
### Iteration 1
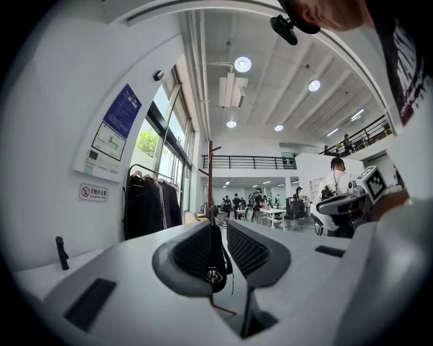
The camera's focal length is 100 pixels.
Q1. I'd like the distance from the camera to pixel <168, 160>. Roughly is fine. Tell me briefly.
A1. Pixel <168, 160> sits 2.4 meters from the camera.


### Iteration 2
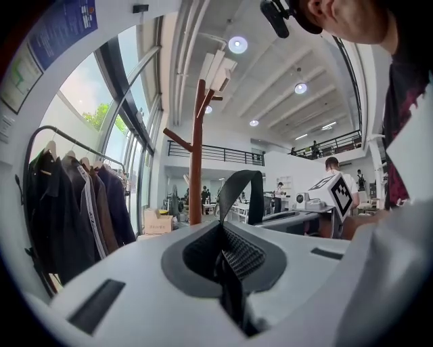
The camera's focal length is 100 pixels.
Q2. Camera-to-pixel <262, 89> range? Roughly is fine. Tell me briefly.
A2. Along the camera's viewing axis, pixel <262, 89> is 3.8 meters out.

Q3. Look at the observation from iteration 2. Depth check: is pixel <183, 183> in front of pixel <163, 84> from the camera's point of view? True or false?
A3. False

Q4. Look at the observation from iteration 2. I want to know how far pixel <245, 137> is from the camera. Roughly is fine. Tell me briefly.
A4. The depth of pixel <245, 137> is 6.1 meters.

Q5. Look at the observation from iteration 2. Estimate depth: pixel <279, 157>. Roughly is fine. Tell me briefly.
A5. The z-distance from the camera to pixel <279, 157> is 5.6 meters.

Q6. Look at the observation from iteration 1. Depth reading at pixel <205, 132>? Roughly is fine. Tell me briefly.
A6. The scene depth at pixel <205, 132> is 5.5 meters.

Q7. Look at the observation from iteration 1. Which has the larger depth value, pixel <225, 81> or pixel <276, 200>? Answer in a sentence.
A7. Checking pixel <225, 81> against pixel <276, 200>, the farther from the camera turns out to be pixel <276, 200>.

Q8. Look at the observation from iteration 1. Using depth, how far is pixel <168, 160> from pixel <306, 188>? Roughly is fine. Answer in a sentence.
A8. The direct distance between pixel <168, 160> and pixel <306, 188> works out to 6.6 meters.

